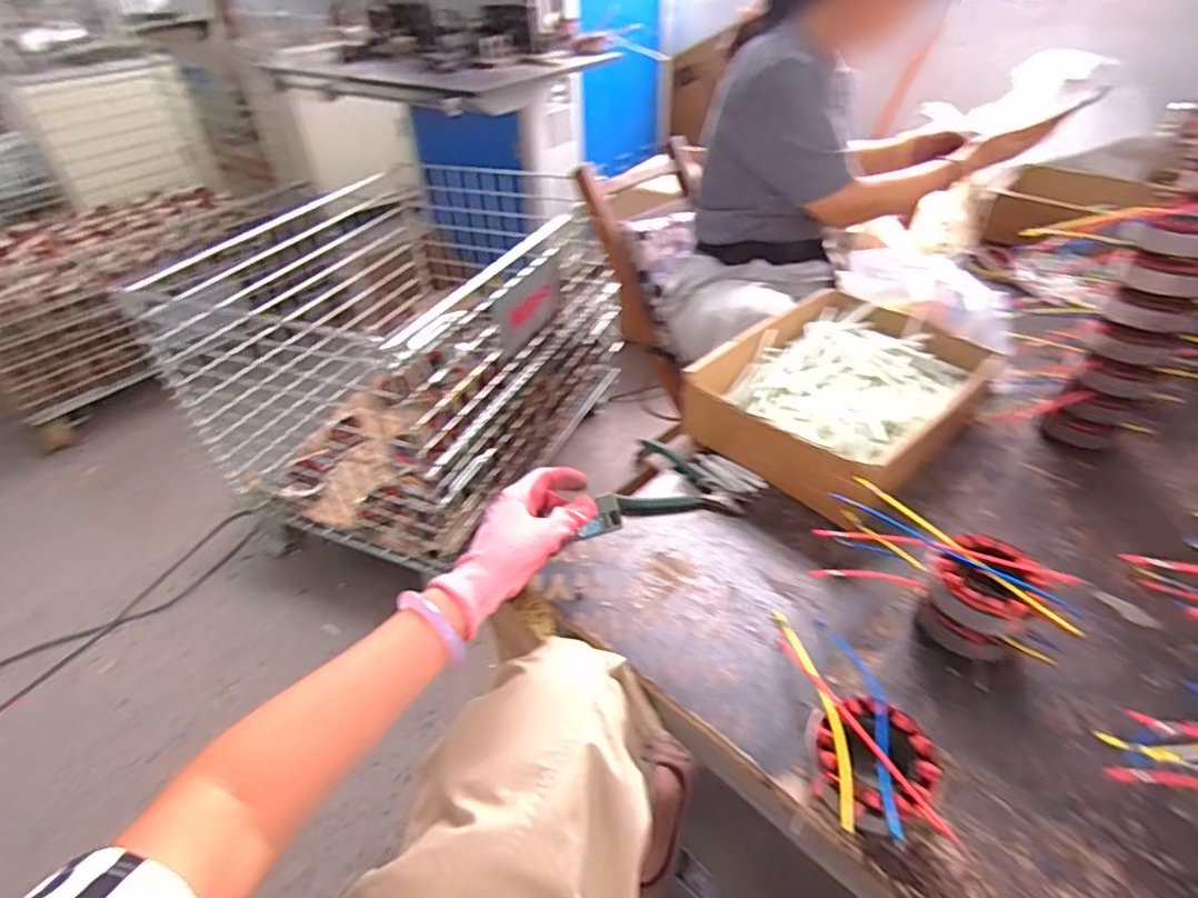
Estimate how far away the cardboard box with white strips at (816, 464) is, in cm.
76.7
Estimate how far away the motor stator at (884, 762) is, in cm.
49.1
